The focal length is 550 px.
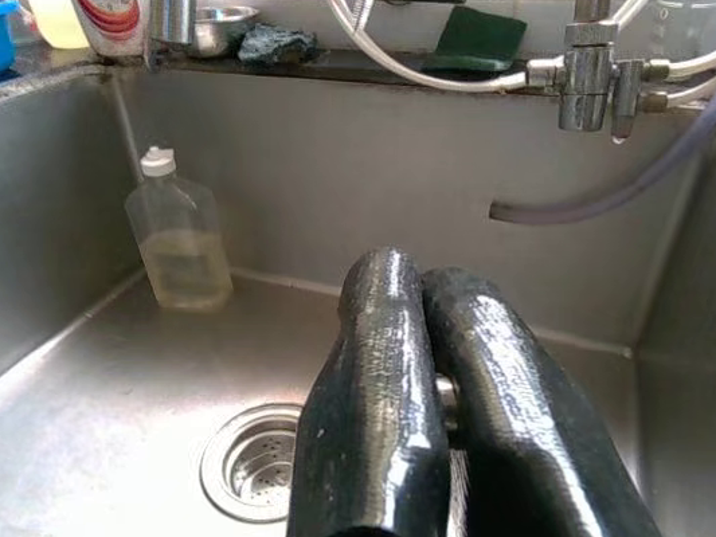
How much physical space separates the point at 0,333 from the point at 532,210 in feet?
1.541

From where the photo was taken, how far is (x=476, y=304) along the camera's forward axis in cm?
7.5

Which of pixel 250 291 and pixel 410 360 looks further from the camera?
pixel 250 291

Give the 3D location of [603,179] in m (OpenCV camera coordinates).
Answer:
(0.188, -0.069, 0.409)

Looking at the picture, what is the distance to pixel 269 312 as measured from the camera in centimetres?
56.2

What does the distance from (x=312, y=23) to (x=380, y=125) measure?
116mm

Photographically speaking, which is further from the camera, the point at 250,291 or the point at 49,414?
the point at 250,291

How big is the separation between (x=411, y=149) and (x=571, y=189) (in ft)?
0.440

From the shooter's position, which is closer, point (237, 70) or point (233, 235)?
point (237, 70)

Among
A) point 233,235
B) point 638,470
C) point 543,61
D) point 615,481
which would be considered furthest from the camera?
point 233,235

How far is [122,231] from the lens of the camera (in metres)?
0.575

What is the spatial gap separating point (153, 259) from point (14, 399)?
172mm

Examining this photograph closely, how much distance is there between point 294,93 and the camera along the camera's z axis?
47.3 cm

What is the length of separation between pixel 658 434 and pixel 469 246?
21.3 cm

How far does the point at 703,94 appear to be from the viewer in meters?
0.281

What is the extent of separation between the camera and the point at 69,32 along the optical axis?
0.540 m

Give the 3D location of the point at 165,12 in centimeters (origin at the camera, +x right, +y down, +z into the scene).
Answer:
(-10.1, -13.5, 28.3)

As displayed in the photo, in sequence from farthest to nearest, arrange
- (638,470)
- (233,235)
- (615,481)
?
(233,235), (638,470), (615,481)

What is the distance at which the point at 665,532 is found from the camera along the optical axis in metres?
0.293

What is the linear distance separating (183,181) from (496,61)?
293 mm

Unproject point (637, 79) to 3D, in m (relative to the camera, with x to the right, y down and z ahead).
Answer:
(0.144, -0.097, 0.275)

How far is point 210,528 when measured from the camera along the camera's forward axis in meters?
0.370

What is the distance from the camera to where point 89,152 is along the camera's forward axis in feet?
1.704
